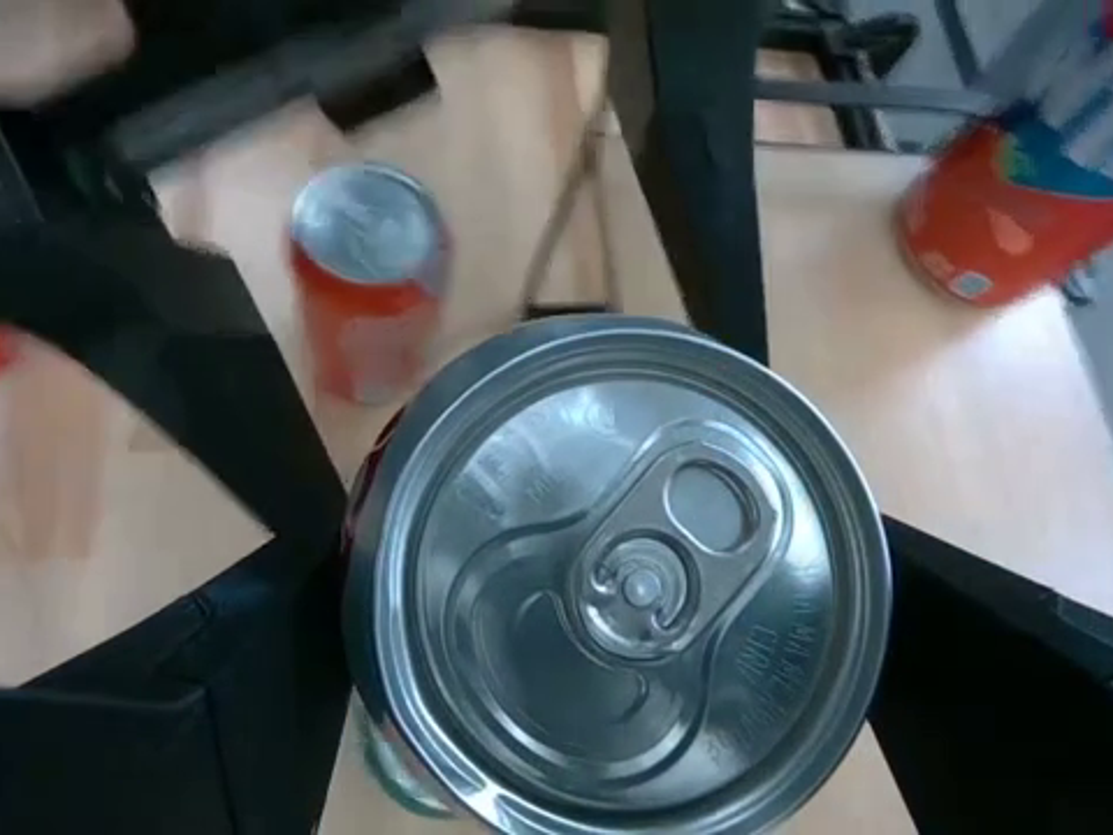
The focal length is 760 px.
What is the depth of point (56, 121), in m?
0.112
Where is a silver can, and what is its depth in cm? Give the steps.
Location: (620, 606)
Opposite edges: (350, 571), (888, 577)
Apparent size = sqrt((888 - 350)^2 + (577 - 571)^2) = 538 px
Actual size ≈ 5.6 cm
Distance from the camera = focal length * actual size / apparent size = 760 * 5.6 / 538 = 7.9 cm
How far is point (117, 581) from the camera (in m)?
0.336
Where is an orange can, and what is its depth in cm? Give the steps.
Location: (367, 233)
Opposite edges: (297, 282), (446, 282)
Apparent size = 446 - 297 = 149 px
Actual size ≈ 5.7 cm
Distance from the camera = focal length * actual size / apparent size = 760 * 5.7 / 149 = 29.1 cm
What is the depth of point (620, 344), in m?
0.080
